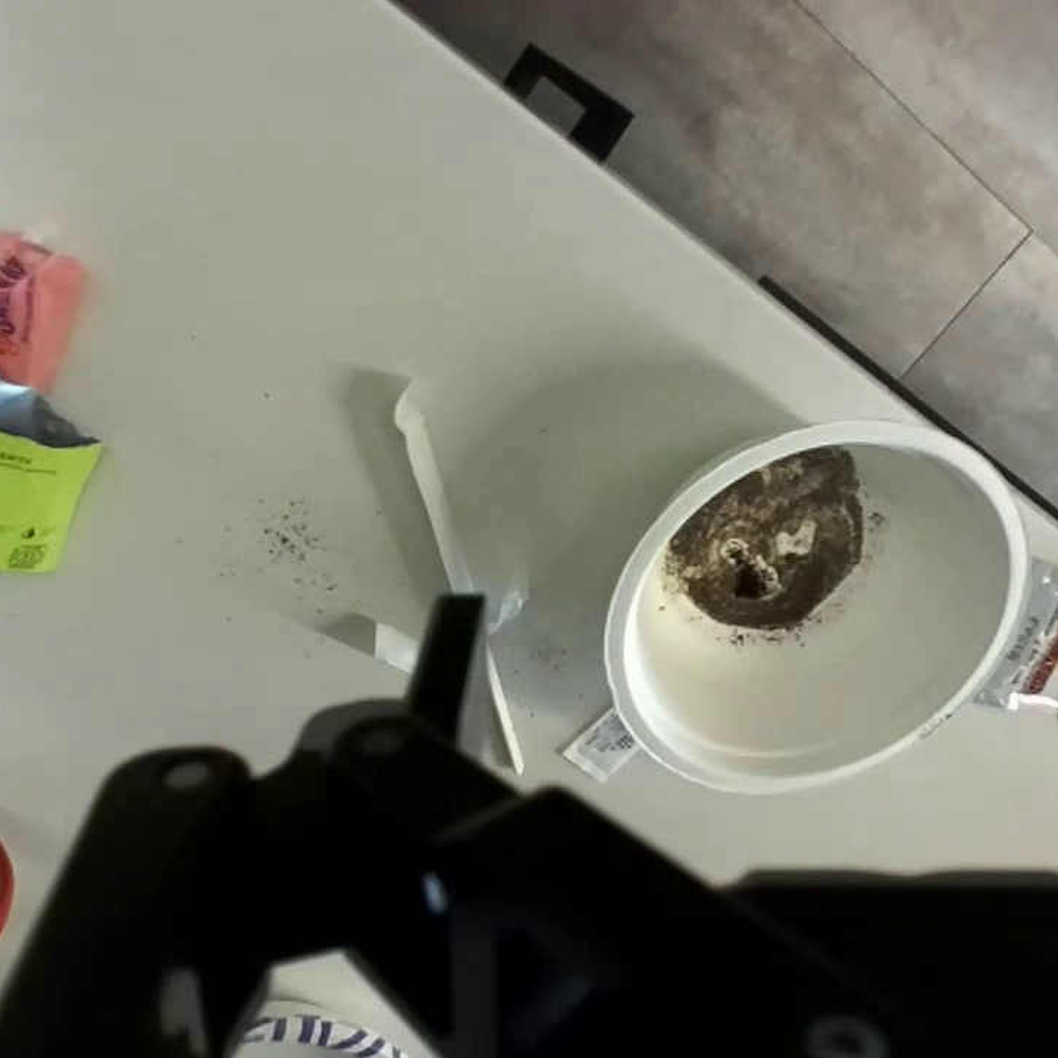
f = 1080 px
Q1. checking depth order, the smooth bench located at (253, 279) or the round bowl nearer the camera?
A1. the smooth bench

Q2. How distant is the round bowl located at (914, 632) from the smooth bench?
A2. 0.273 m

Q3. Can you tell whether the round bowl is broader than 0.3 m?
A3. no

